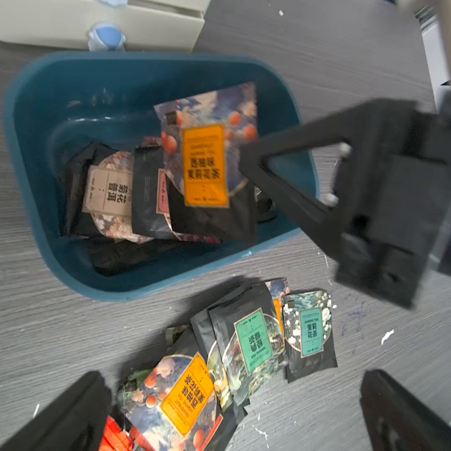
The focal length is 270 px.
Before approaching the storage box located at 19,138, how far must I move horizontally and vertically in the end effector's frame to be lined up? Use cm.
left 13 centimeters and up 6 centimeters
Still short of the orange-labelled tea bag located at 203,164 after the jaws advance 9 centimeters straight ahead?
yes
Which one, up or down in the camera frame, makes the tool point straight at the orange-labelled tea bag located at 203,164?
up
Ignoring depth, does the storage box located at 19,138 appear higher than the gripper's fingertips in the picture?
yes
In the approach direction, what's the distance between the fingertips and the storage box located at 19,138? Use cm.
11 centimeters
